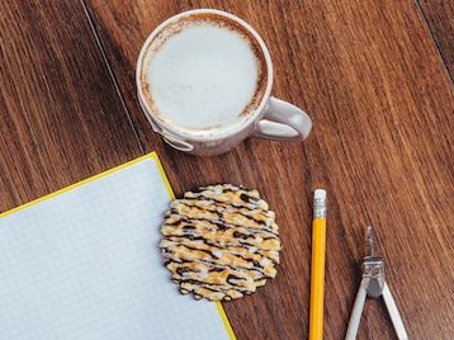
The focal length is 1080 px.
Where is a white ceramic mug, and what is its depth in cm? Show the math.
Position in the image: (212, 85)
Edges: (145, 42), (299, 141)
Span in pixels = √((299 - 145)² + (141 - 42)²) = 183 px
True span ≈ 10.4 cm
Depth = focal length · true span / span in pixels = 1080 · 10.4 / 183 = 61.4 cm
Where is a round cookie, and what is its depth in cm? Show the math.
Position in the image: (220, 242)
Edges: (161, 239), (279, 245)
Span in pixels = √((279 - 161)² + (245 - 239)²) = 118 px
True span ≈ 7.2 cm
Depth = focal length · true span / span in pixels = 1080 · 7.2 / 118 = 65.9 cm
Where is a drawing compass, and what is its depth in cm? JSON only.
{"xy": [365, 292], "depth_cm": 65.8}
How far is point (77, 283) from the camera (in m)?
0.665
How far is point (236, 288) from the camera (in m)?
0.658
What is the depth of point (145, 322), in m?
0.664
